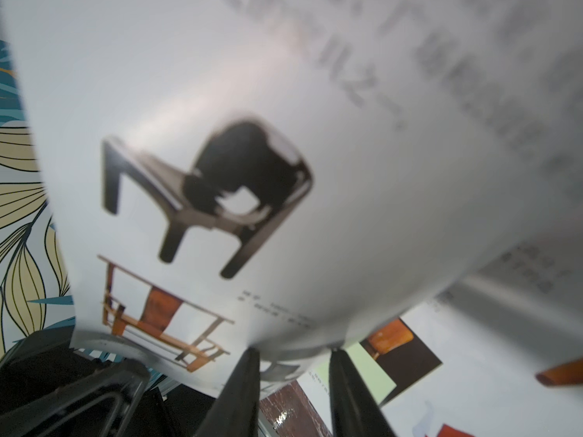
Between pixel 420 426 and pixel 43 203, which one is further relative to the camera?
pixel 43 203

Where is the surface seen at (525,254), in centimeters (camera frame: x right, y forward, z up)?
(6.8, 7.7, -1.0)

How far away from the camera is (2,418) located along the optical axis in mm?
115

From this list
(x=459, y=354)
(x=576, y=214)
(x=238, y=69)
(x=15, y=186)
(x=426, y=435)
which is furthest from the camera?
(x=15, y=186)

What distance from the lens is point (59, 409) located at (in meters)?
0.118

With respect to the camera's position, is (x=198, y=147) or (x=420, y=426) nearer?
(x=198, y=147)

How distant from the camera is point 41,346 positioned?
152mm

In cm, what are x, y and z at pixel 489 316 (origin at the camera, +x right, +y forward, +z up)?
(6.7, 8.9, -3.1)

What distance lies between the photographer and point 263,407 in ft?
0.951

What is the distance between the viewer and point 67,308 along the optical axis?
512 millimetres

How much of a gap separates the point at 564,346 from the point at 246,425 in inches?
3.64

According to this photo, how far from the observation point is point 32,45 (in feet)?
0.157

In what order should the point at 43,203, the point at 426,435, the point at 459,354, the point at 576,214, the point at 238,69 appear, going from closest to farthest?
the point at 238,69, the point at 576,214, the point at 459,354, the point at 426,435, the point at 43,203

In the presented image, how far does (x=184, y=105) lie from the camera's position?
4.8 centimetres

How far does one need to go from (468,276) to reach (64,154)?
11.8 cm

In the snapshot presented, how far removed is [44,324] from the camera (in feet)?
1.621

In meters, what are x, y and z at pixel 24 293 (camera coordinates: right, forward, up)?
(-0.467, 0.464, -0.123)

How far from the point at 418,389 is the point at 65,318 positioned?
641 millimetres

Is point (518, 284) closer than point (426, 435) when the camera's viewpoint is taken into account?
Yes

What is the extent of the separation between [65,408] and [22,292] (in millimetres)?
501

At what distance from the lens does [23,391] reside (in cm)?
14.9

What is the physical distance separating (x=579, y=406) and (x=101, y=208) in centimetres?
14.2

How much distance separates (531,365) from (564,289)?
0.091 ft
